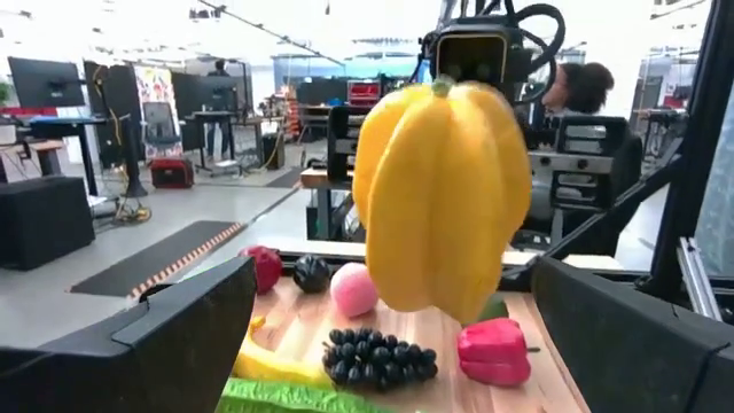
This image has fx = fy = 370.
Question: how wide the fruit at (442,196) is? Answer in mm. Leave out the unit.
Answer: 63

